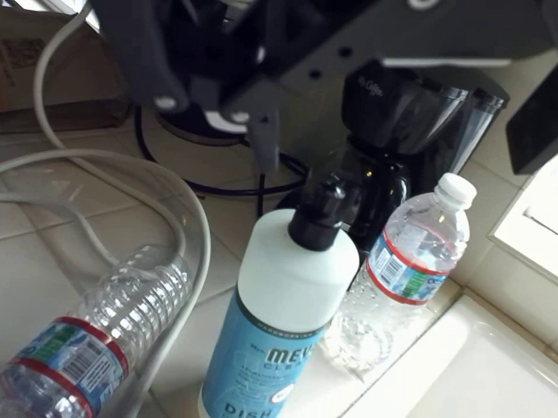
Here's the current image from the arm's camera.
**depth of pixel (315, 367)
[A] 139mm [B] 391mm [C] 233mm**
B

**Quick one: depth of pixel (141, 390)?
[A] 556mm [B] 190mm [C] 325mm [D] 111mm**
C

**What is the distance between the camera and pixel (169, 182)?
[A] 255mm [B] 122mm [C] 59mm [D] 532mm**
D

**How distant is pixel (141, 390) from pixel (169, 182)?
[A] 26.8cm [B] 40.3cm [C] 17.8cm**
A

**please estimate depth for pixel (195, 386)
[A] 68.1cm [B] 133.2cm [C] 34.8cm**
C

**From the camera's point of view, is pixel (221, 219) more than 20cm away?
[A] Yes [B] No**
A

